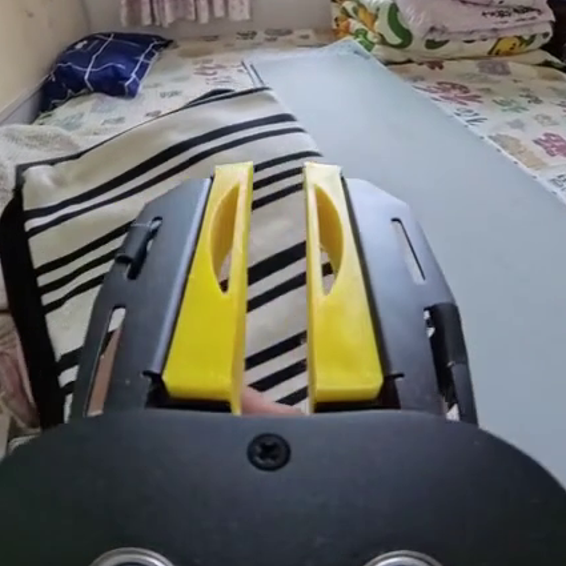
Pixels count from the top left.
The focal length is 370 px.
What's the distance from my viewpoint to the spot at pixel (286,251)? About 32 centimeters
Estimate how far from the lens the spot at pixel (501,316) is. About 54 centimeters
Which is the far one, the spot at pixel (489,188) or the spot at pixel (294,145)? The spot at pixel (489,188)
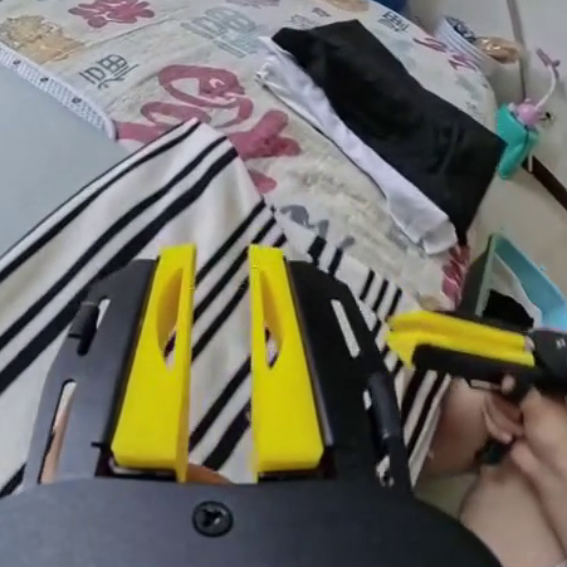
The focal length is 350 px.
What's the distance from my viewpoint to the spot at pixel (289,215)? About 42 centimeters
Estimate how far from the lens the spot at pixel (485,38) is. About 141 centimeters
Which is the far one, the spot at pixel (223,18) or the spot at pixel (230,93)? The spot at pixel (223,18)
